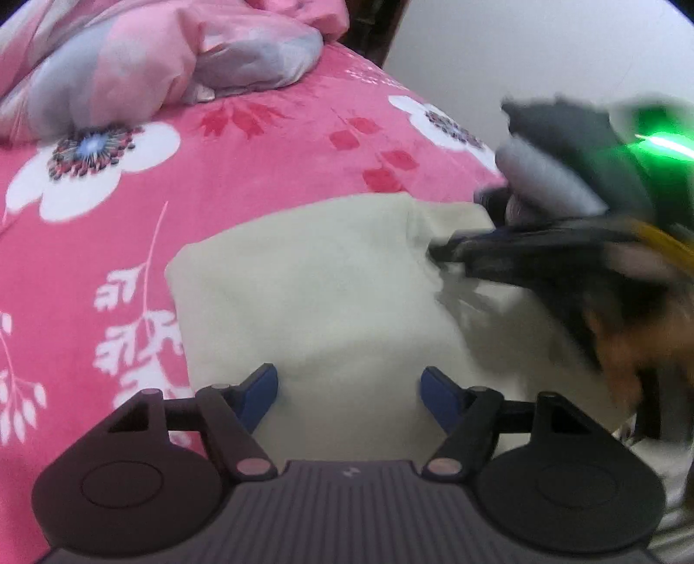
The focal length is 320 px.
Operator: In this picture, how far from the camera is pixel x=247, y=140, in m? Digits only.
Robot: 0.375
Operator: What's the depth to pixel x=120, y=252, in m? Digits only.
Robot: 0.226
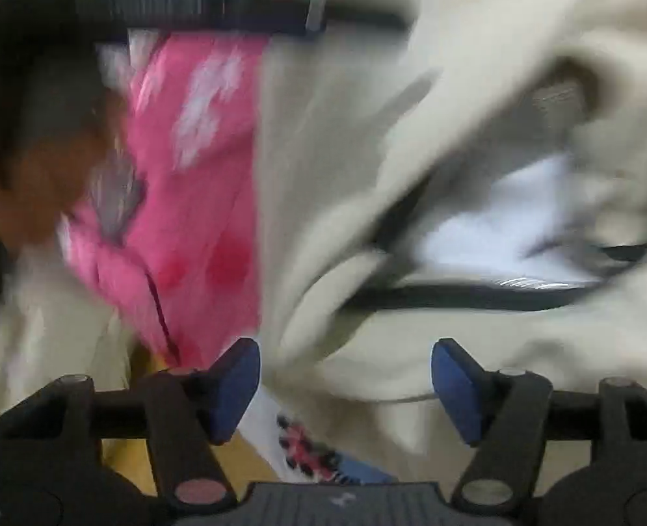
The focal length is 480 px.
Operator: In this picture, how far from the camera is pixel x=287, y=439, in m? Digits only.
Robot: 0.294
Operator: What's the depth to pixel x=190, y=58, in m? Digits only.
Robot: 0.449
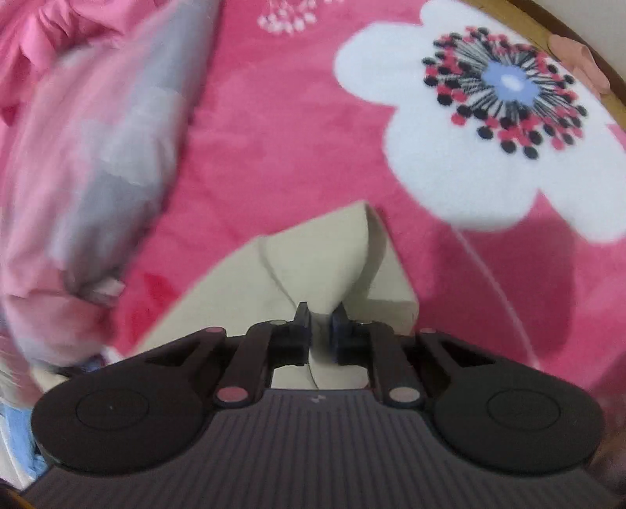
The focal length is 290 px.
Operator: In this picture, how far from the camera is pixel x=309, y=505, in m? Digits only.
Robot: 0.032
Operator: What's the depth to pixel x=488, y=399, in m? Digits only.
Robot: 0.051
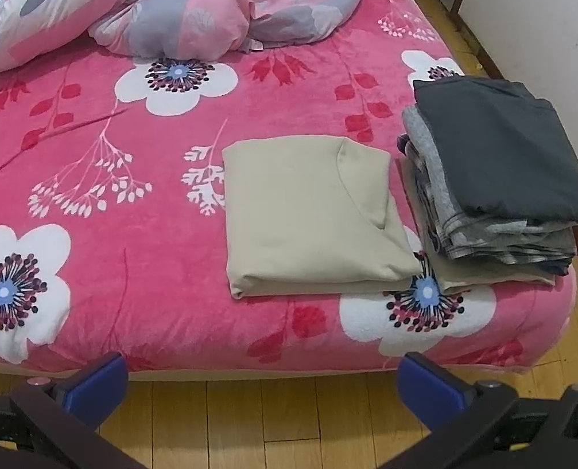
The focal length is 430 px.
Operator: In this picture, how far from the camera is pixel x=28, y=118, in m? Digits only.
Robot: 0.701
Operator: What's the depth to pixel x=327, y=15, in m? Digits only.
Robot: 0.873
